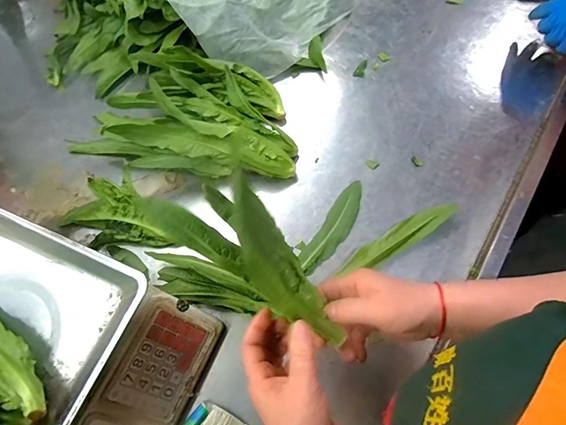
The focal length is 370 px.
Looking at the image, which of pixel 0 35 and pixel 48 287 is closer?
pixel 48 287

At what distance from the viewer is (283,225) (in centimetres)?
52.2

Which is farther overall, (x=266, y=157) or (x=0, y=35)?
(x=0, y=35)

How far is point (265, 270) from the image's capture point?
306 mm

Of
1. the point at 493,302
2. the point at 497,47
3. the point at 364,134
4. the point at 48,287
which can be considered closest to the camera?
the point at 493,302

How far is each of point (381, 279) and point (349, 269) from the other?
141 mm

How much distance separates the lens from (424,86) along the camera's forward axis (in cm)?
61.1

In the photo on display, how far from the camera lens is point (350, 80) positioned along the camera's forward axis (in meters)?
0.629

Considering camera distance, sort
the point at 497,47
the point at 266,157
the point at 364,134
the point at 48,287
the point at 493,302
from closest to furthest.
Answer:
the point at 493,302 → the point at 48,287 → the point at 266,157 → the point at 364,134 → the point at 497,47

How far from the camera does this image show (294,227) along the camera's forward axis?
0.520 meters

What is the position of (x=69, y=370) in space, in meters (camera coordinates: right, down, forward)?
(-0.214, 0.158, 0.368)

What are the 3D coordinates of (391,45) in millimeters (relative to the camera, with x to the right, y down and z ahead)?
(192, -297, 650)

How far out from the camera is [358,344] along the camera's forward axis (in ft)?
1.186

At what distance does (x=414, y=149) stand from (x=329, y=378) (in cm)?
35.1

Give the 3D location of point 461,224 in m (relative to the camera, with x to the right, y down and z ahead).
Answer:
(0.247, 0.017, 0.508)

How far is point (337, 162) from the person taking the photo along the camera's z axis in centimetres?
56.0

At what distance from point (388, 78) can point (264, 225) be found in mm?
432

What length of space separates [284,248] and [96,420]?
0.860 ft

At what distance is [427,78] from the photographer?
0.616m

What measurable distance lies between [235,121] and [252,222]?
272mm

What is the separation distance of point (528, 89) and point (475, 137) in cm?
13.7

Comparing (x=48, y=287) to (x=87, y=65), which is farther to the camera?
(x=87, y=65)

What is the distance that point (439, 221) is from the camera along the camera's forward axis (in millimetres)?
504
